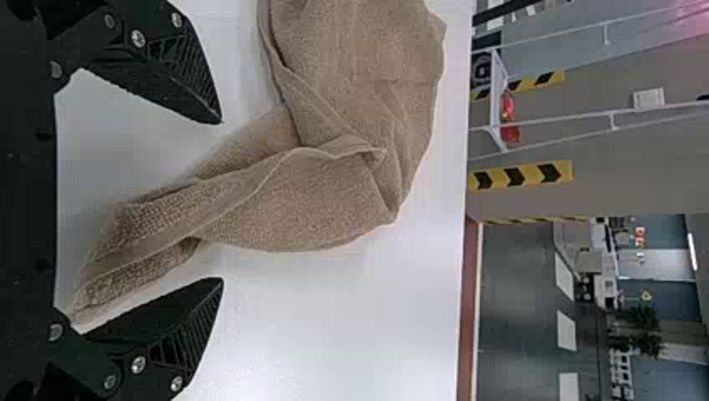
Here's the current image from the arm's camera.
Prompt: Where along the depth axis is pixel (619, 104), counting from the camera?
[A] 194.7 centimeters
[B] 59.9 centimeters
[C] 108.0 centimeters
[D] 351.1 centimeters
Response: [A] 194.7 centimeters

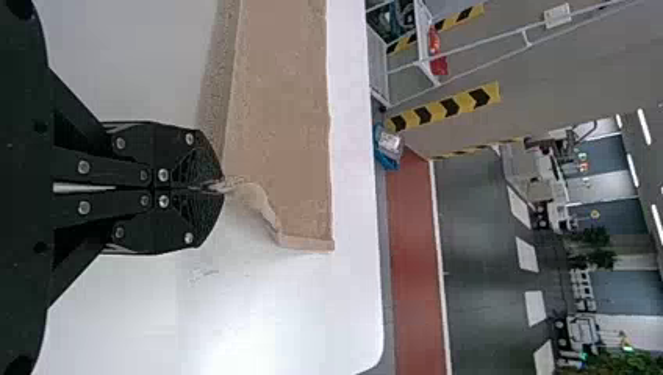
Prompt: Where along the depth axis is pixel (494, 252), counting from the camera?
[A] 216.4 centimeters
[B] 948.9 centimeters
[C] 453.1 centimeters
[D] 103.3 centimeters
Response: [C] 453.1 centimeters

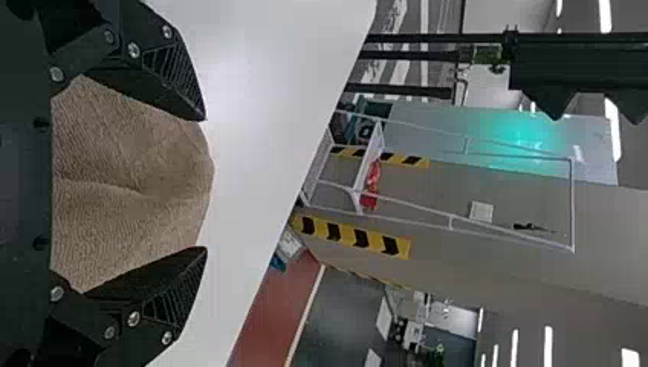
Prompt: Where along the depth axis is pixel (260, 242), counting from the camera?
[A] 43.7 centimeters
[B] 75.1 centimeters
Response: [A] 43.7 centimeters

